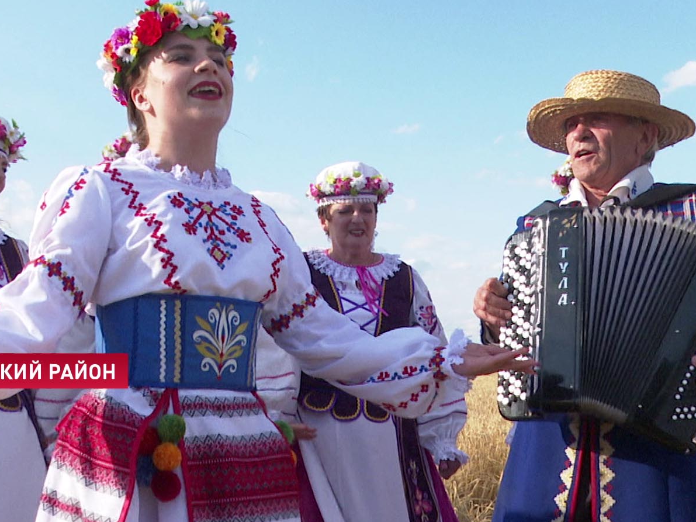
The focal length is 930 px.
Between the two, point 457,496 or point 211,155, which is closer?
point 211,155

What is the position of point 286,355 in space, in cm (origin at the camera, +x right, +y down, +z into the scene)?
(-29, 44, 439)

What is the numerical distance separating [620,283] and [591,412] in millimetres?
396

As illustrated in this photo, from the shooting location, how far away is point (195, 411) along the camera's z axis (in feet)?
7.67

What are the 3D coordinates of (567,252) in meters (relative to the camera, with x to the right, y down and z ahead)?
(0.66, -0.02, 2.78)

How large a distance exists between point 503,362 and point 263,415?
0.69m

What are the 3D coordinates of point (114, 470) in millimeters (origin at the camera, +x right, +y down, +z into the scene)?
(-557, 500, 2244)

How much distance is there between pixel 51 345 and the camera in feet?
7.41

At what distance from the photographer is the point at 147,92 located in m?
2.70

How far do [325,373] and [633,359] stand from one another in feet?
2.97

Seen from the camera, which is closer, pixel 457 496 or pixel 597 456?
pixel 597 456

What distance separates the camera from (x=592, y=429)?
281 centimetres

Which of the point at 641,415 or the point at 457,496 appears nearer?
the point at 641,415

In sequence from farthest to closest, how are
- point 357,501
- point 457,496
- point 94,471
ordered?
point 457,496, point 357,501, point 94,471

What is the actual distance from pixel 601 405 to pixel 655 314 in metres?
0.32

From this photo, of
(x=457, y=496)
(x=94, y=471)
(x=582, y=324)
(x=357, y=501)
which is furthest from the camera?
(x=457, y=496)

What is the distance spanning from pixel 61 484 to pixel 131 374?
1.07 ft

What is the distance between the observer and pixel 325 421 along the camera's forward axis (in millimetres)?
4412

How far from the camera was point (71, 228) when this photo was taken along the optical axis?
2336mm

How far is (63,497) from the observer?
2.34m

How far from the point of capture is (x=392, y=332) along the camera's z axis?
9.13 ft

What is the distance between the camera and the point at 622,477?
2.74m

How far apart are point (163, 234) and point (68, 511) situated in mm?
719
